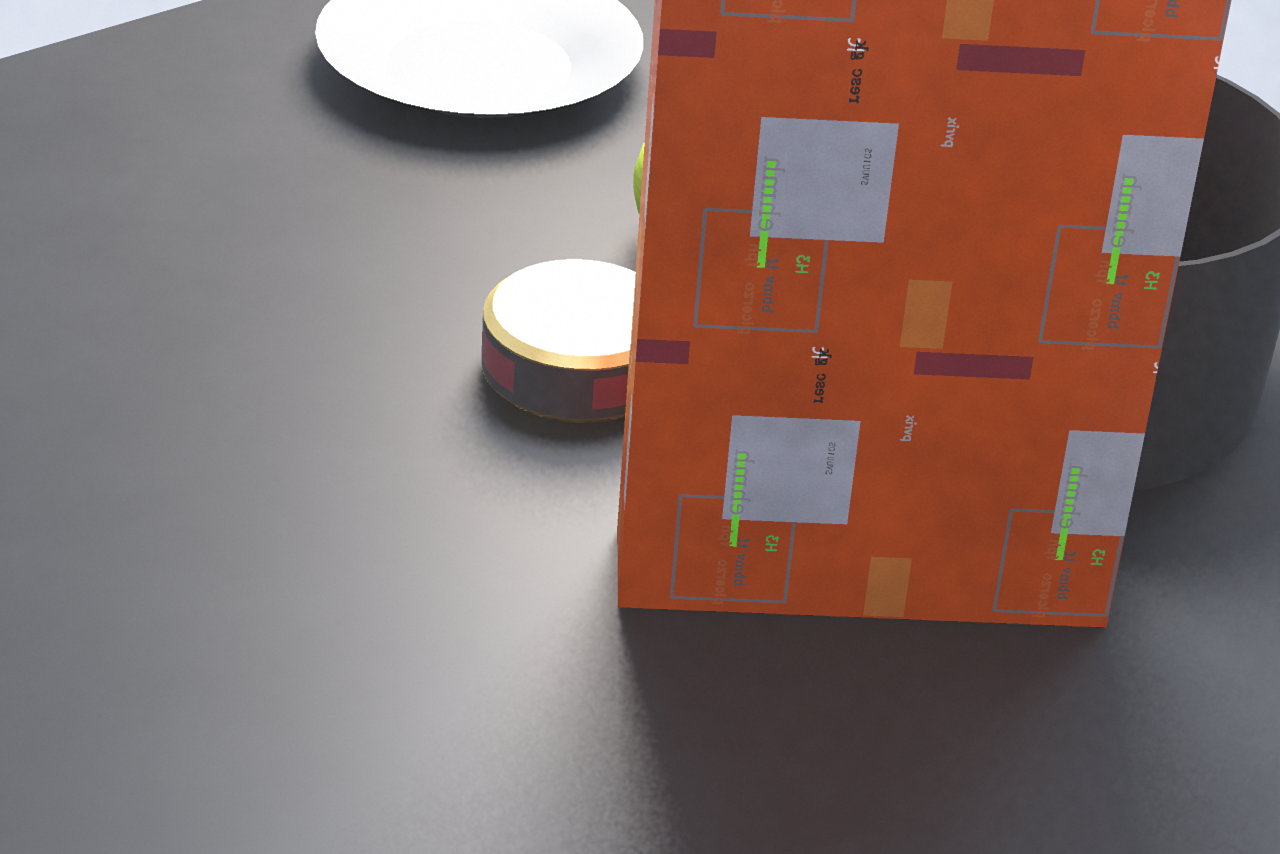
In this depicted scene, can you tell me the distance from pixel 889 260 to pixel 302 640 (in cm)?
27.1

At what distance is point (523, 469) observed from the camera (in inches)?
47.64

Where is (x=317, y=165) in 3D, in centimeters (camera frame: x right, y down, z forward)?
(-15.8, -12.8, 140.5)

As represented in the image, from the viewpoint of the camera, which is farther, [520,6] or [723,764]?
[520,6]

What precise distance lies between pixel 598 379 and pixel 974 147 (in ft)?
0.848

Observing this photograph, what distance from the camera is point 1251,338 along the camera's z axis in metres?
1.209

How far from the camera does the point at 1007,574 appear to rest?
1130mm

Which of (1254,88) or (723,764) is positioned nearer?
(723,764)

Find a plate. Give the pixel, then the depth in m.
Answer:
(481,51), 1.503 m

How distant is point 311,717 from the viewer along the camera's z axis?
42.27 inches

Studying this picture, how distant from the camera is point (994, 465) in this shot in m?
1.099

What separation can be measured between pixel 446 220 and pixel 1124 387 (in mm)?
409

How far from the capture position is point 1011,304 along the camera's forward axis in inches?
41.60

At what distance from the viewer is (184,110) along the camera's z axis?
1441mm

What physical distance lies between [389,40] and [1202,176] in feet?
1.446

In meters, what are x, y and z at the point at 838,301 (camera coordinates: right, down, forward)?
(0.073, -0.046, 1.055)

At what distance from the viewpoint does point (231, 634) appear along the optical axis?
1.110 metres

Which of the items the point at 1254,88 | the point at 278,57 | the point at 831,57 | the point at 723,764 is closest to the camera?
the point at 831,57
